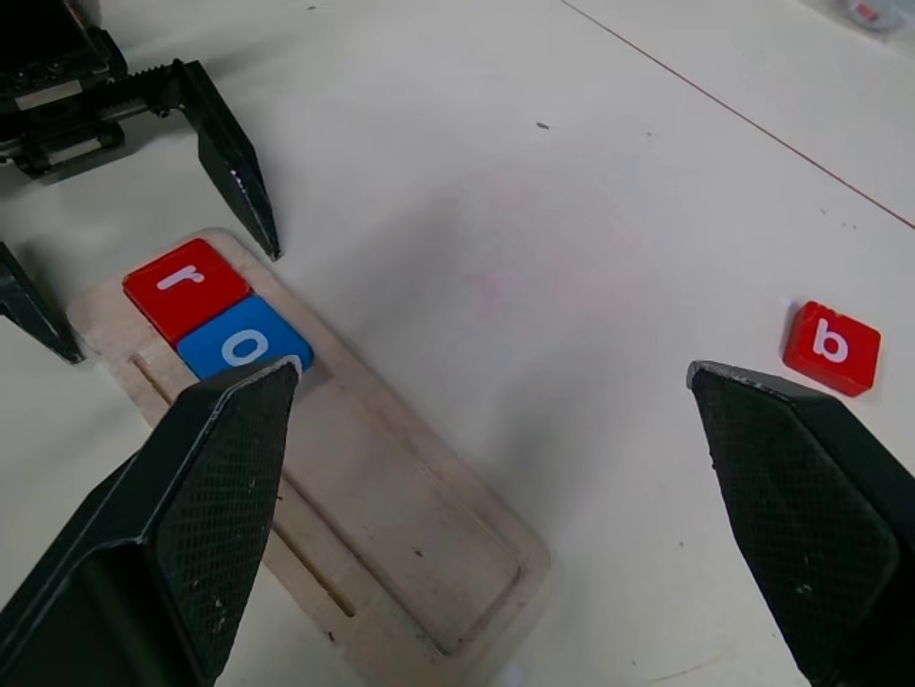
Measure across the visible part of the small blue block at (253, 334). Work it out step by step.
True span ~ 3.7 cm
Edges: (179, 342), (295, 331)
Span in the image = sqrt((295 - 179)**2 + (342 - 331)**2) = 117 px
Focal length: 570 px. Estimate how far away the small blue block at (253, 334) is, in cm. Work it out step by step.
Distance from the camera = focal length * true span / span in the image = 570 * 3.7 / 117 = 18.0 cm
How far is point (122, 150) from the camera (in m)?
0.240
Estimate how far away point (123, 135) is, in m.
0.223
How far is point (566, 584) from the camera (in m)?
0.175
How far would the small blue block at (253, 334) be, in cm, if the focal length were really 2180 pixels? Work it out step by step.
Distance from the camera = focal length * true span / span in the image = 2180 * 3.7 / 117 = 68.9 cm
